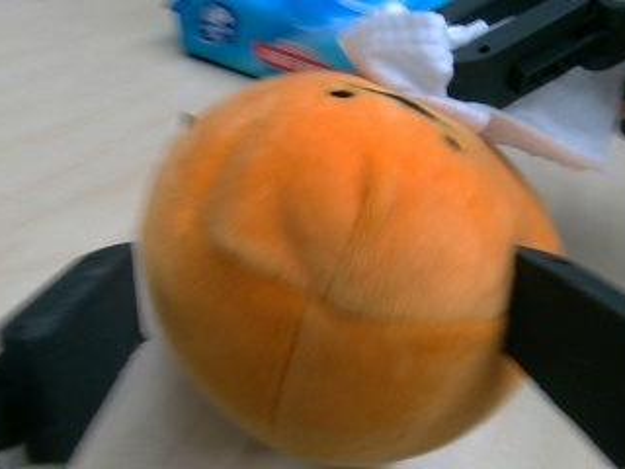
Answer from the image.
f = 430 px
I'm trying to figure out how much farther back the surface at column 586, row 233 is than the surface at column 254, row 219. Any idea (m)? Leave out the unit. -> 0.185
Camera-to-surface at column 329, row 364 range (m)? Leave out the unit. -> 0.084
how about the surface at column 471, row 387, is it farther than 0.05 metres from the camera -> yes
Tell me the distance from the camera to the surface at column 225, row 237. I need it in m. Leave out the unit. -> 0.076
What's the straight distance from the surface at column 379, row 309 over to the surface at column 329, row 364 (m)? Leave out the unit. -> 0.015
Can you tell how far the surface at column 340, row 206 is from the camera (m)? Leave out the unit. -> 0.083
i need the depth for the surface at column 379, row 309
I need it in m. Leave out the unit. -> 0.082
